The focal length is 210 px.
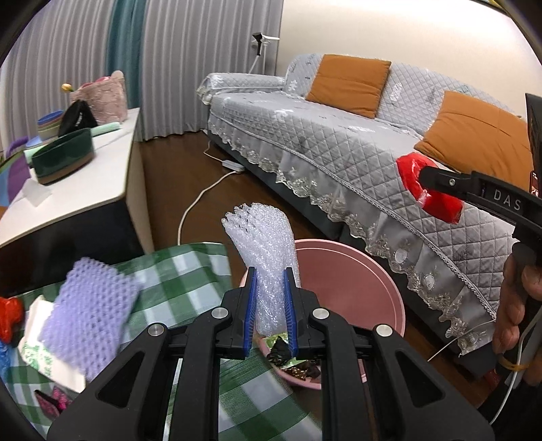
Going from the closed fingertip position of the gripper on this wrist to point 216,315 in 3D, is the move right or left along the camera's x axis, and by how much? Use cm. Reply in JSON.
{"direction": "left", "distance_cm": 2.1}

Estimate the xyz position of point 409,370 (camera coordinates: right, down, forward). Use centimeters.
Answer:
(4.7, 5.0, 4.5)

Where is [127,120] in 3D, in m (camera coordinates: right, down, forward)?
(-0.549, -0.385, 0.585)

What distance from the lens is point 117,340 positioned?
14.5cm

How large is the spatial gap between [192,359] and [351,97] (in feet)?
4.211

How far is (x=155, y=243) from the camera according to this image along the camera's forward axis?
2.228 feet

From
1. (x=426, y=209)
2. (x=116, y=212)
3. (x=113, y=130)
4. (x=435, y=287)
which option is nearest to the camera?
(x=426, y=209)

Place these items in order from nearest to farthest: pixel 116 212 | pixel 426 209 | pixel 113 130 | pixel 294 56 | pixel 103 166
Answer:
1. pixel 426 209
2. pixel 116 212
3. pixel 103 166
4. pixel 113 130
5. pixel 294 56

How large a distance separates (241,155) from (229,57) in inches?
53.95

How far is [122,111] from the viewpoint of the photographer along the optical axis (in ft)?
1.741

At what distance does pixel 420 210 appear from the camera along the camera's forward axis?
38.6cm

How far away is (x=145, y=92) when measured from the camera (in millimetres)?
1368

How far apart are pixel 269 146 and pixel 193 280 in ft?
2.357

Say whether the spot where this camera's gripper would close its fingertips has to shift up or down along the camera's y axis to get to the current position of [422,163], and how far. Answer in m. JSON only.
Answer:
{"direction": "up", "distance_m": 0.086}

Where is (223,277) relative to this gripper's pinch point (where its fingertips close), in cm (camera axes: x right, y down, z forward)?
(-6.5, 4.2, 14.2)

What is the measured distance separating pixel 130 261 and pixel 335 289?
366mm

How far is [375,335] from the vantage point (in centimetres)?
6.2

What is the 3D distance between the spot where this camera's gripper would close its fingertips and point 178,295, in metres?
0.144

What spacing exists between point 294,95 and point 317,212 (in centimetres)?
121.8

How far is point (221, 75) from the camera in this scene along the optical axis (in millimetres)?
1258

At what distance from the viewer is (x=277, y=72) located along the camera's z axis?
1.846 metres

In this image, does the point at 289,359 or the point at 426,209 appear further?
the point at 289,359

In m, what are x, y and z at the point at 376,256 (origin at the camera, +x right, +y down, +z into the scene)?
(0.306, 0.101, 0.546)

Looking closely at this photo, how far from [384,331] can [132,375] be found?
92 millimetres

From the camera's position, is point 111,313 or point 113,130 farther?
point 113,130

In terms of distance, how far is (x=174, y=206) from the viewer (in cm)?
86.7

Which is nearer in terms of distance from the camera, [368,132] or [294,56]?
[368,132]
